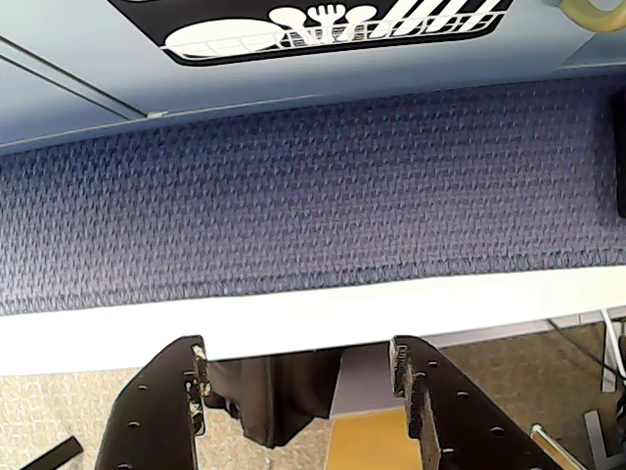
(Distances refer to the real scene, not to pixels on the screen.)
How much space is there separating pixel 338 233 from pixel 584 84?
0.110 meters

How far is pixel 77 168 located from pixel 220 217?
2.38 inches

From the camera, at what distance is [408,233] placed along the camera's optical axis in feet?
0.803

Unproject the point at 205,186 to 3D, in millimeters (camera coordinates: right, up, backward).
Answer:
(-50, 17, -245)

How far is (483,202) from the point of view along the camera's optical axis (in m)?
0.243

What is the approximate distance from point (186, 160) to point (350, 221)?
67mm

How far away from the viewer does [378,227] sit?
0.803ft

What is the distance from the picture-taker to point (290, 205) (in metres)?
0.245

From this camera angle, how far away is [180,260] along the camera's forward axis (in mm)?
248

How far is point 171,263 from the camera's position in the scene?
0.816 ft

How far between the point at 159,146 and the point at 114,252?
0.149 feet

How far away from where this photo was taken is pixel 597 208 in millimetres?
244

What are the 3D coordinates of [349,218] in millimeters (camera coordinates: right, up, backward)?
(5, 5, -245)

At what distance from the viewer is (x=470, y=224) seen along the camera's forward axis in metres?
0.244

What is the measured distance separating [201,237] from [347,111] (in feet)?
0.242

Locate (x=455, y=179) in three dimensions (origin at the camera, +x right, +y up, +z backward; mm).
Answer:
(45, 19, -243)

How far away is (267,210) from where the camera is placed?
24.5cm

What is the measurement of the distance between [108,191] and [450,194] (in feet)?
0.435
